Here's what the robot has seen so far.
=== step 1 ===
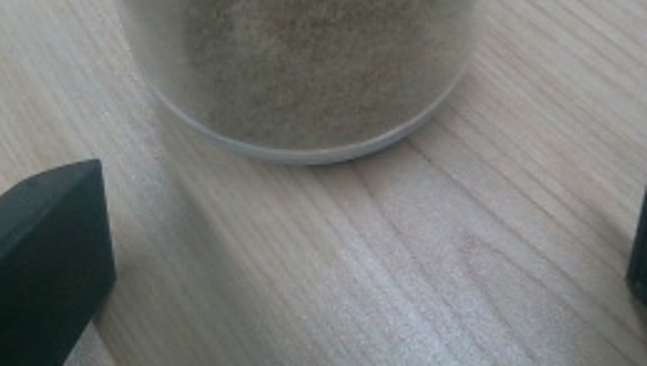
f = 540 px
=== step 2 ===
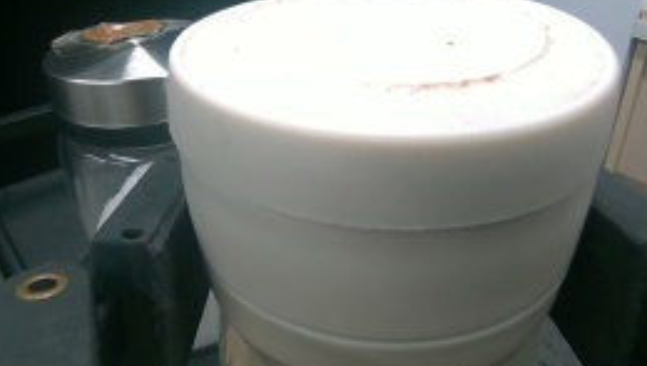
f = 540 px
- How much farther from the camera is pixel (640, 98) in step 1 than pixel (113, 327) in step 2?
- 4.0 cm
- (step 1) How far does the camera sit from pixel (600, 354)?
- approximately 9.6 cm
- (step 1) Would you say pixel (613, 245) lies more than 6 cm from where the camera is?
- yes
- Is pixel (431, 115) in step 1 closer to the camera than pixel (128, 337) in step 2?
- no
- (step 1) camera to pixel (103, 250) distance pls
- approximately 8.7 cm
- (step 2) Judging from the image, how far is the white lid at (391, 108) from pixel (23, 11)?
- approximately 124.8 cm
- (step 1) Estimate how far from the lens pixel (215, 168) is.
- approximately 11.0 cm
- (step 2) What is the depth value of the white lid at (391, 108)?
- approximately 5.8 cm
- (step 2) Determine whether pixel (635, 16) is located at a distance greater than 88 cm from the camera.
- yes
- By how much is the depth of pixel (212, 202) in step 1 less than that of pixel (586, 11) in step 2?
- 114.9 cm
